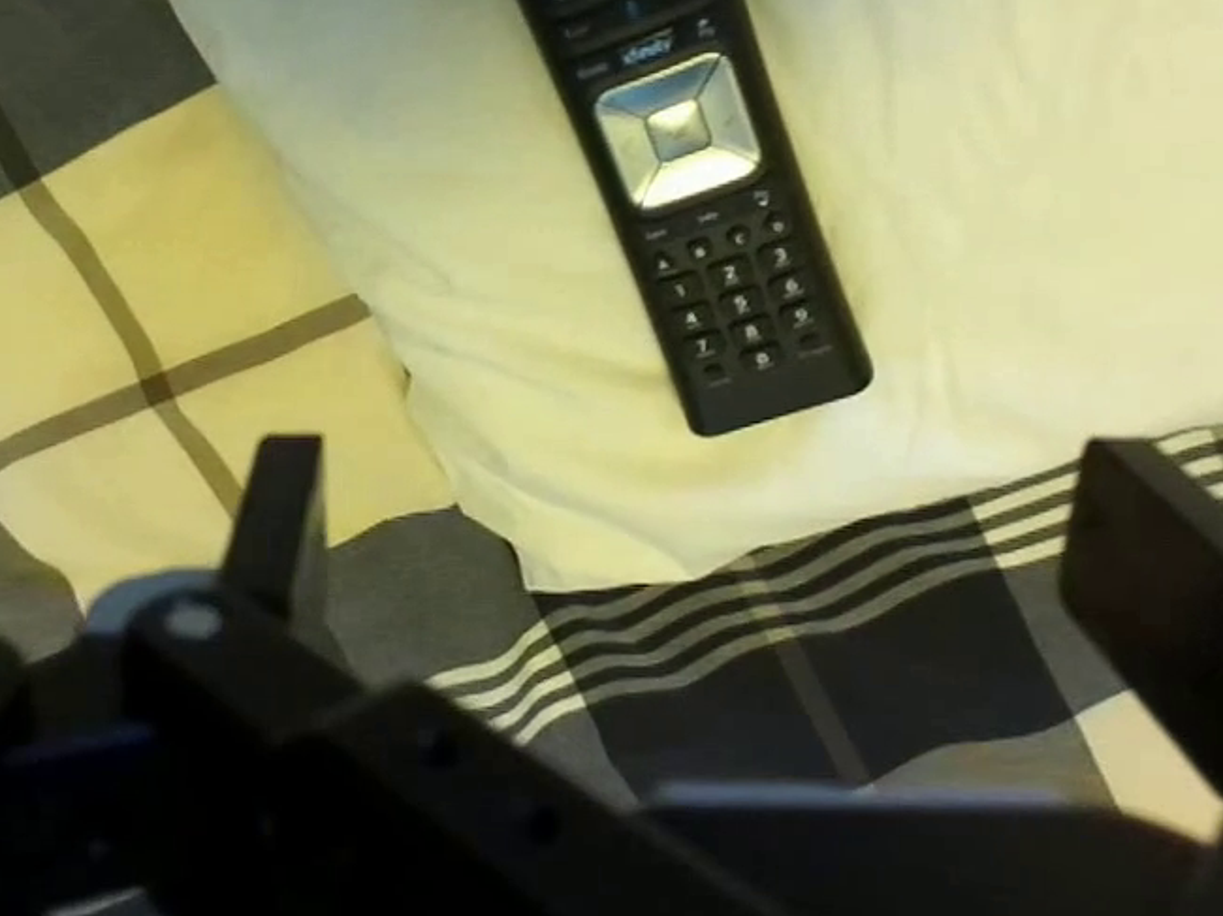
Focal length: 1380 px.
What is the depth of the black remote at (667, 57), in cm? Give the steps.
Actual size ≈ 4.5 cm
Edges: (560, 92), (752, 30)
Size in pixels = √((752 - 560)² + (92 - 30)²) = 202 px
Depth = focal length · actual size / size in pixels = 1380 · 4.5 / 202 = 30.7 cm
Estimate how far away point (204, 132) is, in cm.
41.6
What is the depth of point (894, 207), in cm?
34.0
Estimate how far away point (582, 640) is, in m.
0.487
